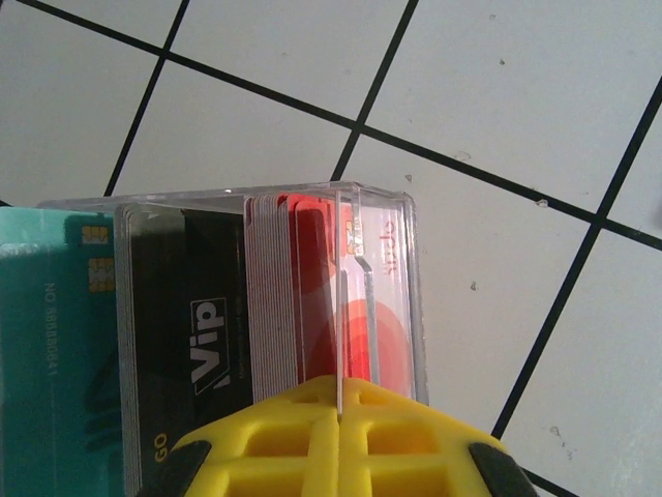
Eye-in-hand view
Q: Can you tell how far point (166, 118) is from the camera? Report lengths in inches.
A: Depth: 7.4 in.
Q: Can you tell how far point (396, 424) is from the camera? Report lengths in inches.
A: Depth: 2.8 in.
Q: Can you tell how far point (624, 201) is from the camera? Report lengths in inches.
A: Depth: 6.0 in.
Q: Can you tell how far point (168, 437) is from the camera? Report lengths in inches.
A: Depth: 4.7 in.
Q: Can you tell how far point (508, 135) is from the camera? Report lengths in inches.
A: Depth: 6.3 in.
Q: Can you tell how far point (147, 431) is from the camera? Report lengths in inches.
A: Depth: 4.5 in.
